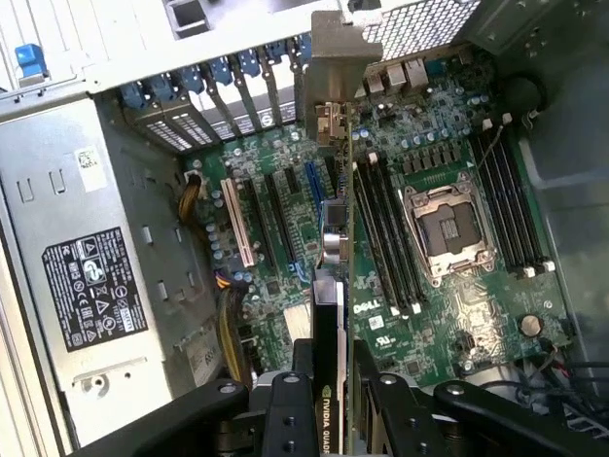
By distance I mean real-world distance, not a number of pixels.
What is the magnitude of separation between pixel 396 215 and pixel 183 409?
0.307 metres

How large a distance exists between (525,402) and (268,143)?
363 mm

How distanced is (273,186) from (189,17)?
0.604 ft

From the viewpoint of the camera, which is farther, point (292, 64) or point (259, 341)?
point (259, 341)

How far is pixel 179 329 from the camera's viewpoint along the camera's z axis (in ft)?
0.861

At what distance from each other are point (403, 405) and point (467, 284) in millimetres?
306

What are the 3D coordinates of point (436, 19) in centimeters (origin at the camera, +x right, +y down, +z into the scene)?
(9.9, -15.7, 28.9)

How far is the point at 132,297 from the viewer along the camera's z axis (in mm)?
228

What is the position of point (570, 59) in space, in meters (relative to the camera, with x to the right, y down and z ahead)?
(0.204, -0.129, 0.293)

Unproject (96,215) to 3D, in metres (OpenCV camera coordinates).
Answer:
(-0.124, -0.008, 0.229)

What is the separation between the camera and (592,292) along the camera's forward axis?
33.6 centimetres

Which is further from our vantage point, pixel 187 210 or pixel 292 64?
pixel 187 210

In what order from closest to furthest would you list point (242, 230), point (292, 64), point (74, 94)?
point (74, 94), point (292, 64), point (242, 230)

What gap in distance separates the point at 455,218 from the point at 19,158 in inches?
13.84

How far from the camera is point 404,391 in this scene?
10.9 cm

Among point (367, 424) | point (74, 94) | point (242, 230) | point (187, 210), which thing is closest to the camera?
point (367, 424)

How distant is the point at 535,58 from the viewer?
0.327 metres

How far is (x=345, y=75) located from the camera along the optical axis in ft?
0.483

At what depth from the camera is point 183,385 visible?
0.812ft

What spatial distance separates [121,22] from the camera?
39.8cm

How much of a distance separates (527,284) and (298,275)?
8.92 inches

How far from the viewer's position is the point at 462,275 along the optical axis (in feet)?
1.230

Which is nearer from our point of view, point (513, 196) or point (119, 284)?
point (119, 284)
